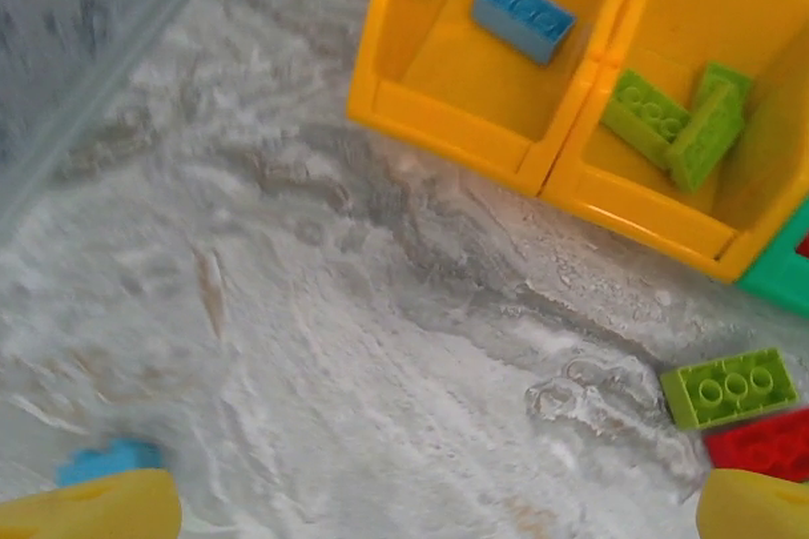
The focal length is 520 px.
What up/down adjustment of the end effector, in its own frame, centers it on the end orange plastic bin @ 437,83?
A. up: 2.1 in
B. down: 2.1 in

A. up: 2.1 in

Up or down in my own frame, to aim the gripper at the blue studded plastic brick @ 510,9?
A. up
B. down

A. up

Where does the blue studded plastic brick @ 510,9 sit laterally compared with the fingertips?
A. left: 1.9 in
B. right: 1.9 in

B. right: 1.9 in

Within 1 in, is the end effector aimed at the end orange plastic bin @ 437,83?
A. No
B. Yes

A. No

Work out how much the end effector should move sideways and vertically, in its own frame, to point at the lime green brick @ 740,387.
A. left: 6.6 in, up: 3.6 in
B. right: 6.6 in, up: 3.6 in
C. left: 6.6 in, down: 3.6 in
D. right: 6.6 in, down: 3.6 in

D. right: 6.6 in, down: 3.6 in

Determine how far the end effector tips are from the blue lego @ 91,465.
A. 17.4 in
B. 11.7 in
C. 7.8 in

C. 7.8 in

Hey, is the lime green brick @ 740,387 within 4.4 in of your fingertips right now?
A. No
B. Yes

A. No

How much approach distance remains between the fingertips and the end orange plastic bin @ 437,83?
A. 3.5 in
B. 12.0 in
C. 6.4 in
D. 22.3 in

B. 12.0 in

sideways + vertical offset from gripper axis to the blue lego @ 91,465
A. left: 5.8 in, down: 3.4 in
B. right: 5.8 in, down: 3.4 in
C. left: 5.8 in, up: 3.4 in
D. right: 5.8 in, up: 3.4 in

A. left: 5.8 in, down: 3.4 in

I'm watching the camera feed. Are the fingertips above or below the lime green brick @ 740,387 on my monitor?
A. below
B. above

A. below

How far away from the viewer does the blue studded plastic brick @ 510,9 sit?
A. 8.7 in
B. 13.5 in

B. 13.5 in

